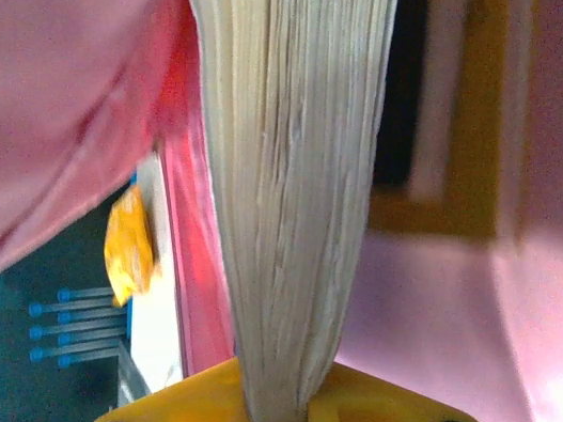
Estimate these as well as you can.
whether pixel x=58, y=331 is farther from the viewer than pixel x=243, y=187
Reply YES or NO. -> YES
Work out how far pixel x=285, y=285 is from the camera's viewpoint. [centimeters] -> Its depth is about 6.5cm.
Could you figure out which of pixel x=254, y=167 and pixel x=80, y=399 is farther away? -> Pixel x=80, y=399 is further away.
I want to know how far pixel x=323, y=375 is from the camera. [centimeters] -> 6.8cm or so.
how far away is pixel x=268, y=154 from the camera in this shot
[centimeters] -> Close to 6.2cm.
